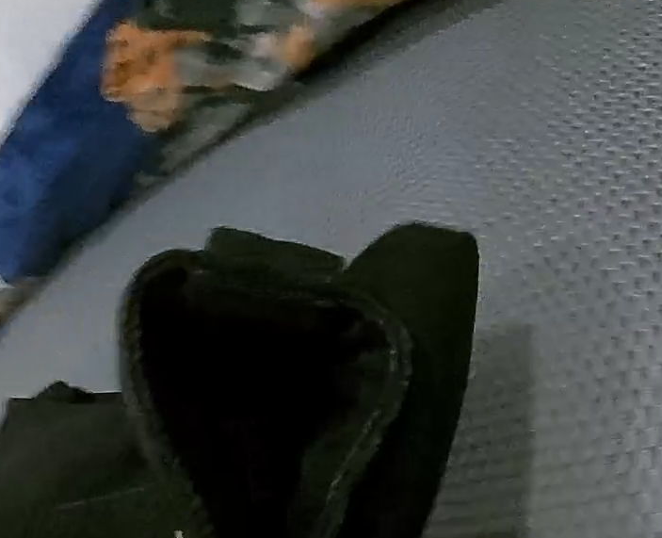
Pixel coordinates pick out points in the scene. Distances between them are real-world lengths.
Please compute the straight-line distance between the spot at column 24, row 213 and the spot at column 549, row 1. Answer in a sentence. My estimate is 0.387 metres.
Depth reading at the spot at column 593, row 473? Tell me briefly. Estimated at 0.132 metres.
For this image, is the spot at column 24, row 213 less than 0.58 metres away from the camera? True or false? true
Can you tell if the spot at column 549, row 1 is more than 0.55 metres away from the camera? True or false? false
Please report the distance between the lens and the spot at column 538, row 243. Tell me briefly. 0.178 metres.
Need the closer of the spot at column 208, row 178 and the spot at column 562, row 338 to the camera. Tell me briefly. Closer: the spot at column 562, row 338
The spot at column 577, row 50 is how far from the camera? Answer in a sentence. The depth is 0.204 metres.
